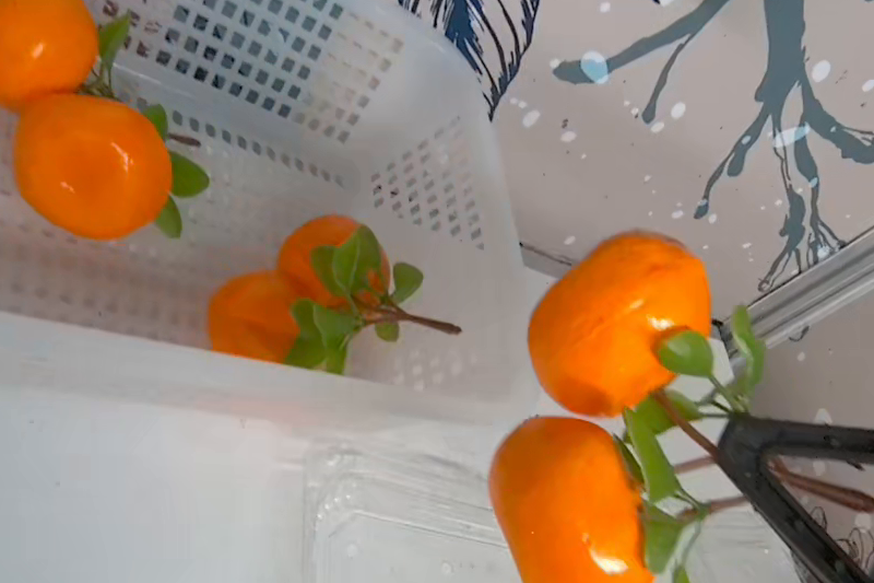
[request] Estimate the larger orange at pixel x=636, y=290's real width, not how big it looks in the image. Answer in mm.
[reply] ~62 millimetres
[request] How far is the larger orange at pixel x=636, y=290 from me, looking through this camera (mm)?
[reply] ~229 millimetres
